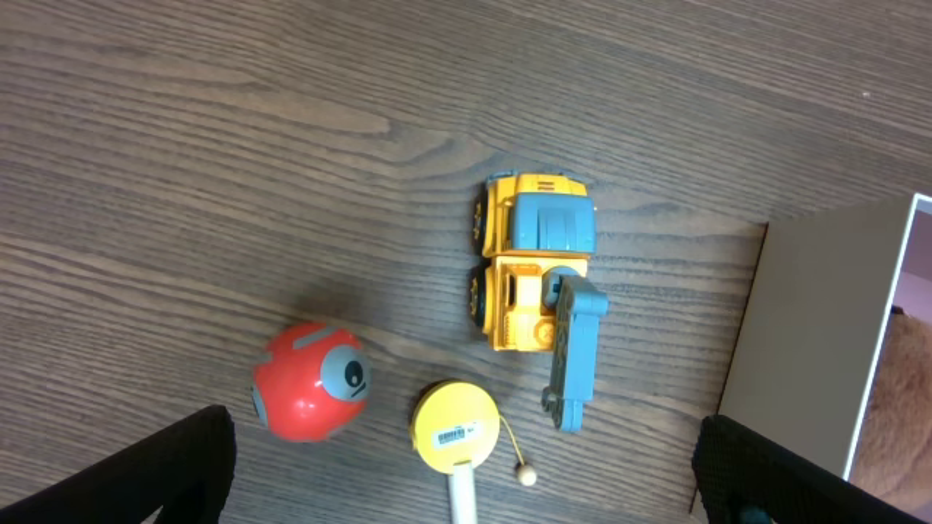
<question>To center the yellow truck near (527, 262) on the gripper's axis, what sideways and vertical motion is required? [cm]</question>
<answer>2.9 centimeters to the right, 2.7 centimeters down</answer>
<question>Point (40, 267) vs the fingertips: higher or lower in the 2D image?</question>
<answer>higher</answer>
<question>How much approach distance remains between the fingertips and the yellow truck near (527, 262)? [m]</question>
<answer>about 0.132 meters</answer>
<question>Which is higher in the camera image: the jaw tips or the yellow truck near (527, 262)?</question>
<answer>the yellow truck near (527, 262)</answer>
